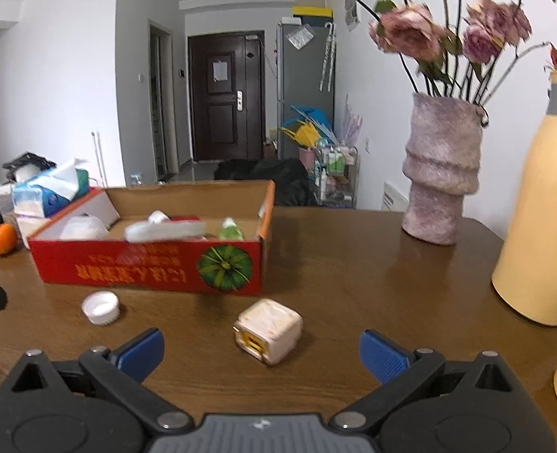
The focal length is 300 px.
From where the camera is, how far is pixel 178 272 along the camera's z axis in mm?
314

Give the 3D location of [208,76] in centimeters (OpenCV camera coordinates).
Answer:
(-104.0, -235.9, 421.1)

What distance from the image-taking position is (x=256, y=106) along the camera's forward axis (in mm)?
4421

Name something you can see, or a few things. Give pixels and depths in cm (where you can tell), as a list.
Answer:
- green bottle [230,230]: 42.3 cm
- vase [440,170]: 40.7 cm
- yellow flask [542,211]
- tub [84,227]: 36.3 cm
- cube [268,331]: 23.3 cm
- cap [101,308]: 27.0 cm

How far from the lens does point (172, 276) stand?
1.040 ft

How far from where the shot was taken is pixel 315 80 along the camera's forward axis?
2709mm

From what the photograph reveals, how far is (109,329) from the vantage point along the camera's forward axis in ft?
0.865

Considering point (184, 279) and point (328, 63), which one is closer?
point (184, 279)

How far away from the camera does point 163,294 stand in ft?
1.062

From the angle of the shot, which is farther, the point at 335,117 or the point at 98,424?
the point at 335,117

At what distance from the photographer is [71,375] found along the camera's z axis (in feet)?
0.216

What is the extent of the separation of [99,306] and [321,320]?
23.6 cm

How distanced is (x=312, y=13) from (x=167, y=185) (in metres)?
2.958

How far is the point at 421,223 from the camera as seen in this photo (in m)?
0.465

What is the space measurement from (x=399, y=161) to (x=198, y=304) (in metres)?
1.211

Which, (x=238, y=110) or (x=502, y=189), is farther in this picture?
(x=238, y=110)

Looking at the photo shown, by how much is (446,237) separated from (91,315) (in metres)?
0.519

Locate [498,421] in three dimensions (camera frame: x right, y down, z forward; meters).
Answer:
(0.050, 0.040, 0.042)
